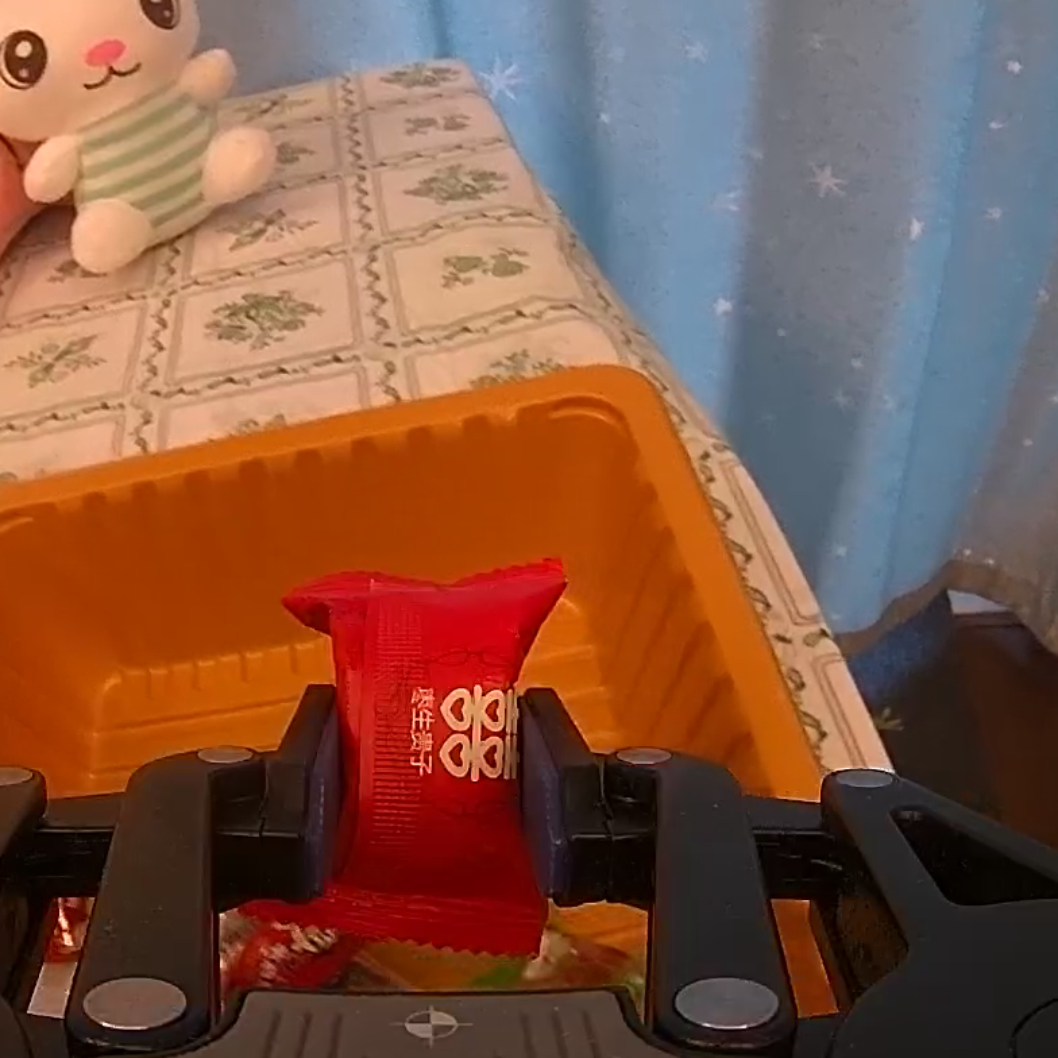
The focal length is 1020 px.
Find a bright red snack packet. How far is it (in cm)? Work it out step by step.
Location: (428, 660)
Edges: (393, 937), (431, 583)
Span in the image = √((431 − 393)² + (937 − 583)²) = 356 px
Physical span ≈ 5.0 cm
Depth = focal length × physical span ÷ span in the image = 1020 × 5.0 ÷ 356 = 14.3 cm
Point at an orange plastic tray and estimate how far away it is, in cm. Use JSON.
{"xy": [105, 624], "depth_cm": 30.5}
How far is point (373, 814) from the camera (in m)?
0.13
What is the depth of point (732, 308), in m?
0.83
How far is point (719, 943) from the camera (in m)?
0.06
